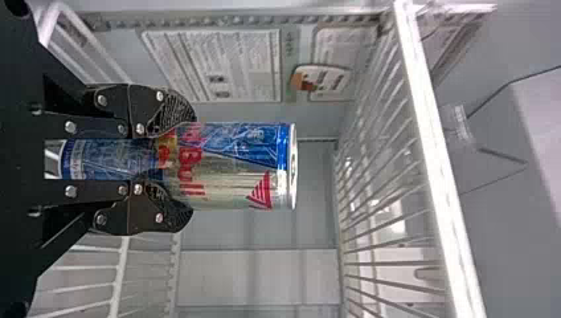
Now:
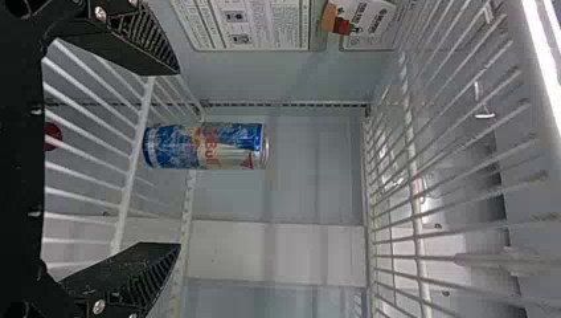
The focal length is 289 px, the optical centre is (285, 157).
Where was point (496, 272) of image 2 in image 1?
hidden
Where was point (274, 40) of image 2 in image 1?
[251, 95]
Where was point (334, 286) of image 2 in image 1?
[311, 305]
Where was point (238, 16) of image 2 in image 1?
[220, 79]
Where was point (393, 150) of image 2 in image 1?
[356, 185]
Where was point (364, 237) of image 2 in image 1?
[337, 259]
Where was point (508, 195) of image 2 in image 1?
hidden
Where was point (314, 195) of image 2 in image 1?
[292, 222]
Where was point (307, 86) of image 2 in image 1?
hidden
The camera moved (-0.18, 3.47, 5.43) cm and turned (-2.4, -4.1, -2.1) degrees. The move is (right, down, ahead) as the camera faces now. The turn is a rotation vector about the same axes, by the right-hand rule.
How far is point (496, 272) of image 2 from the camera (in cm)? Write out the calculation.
In image 1: hidden, so can't triangulate
Depth ≈ 38.8 cm
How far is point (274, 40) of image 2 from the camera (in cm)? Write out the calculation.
In image 1: (251, 95)
Lens distortion: small
With the camera's turn undone = (251, 95) rotated by (2.4, 4.1, 2.1) degrees = (274, 82)
Shift in y = 82 - 40 = 42 px
Pixels from centre = 82 - 157 = -75 px
Depth = (focal length · move down - pixels from centre · move ahead) / shift = (289 · 3.47 - (-75) · 5.43) / 42 = (1002.83 - (-407.25)) / 42 = 1410.08 / 42 = 33.6 cm
